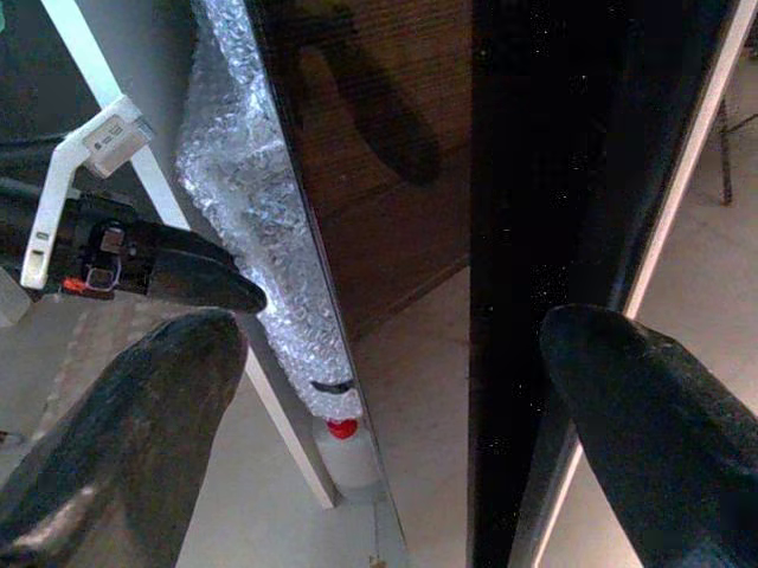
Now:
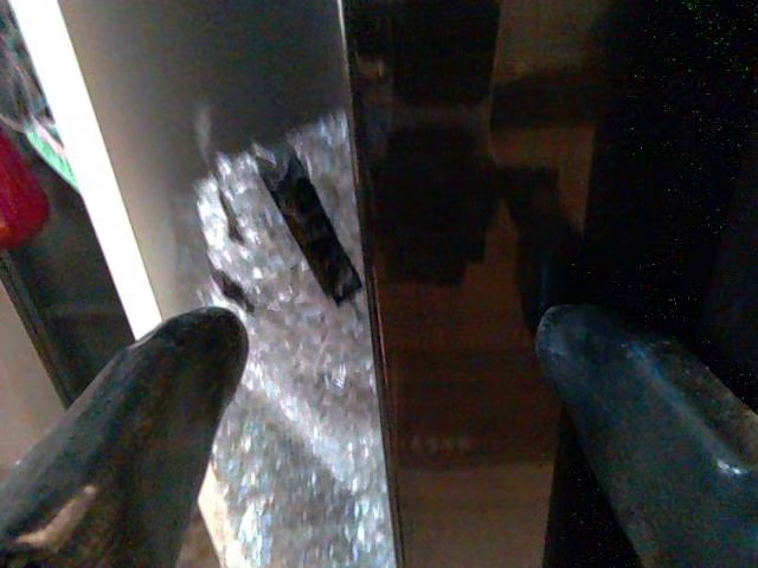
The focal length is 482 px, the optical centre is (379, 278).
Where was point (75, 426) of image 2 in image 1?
on the gripper
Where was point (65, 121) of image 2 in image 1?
out of view
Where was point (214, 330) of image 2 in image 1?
on the gripper
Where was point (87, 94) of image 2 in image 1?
out of view
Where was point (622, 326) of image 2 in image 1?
on the gripper
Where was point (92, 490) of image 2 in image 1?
on the gripper
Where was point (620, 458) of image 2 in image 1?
on the gripper
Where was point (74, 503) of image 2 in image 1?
on the gripper
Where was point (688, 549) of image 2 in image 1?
on the gripper
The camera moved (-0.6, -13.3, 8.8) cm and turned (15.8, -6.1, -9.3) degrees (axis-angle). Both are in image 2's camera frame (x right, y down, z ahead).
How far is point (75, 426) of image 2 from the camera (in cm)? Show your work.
Match in image 1: it moves with the camera, so can't triangulate
Depth ≈ 5.9 cm
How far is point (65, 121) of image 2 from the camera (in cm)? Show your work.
Match in image 1: out of view, so can't triangulate
Depth ≈ 20.1 cm
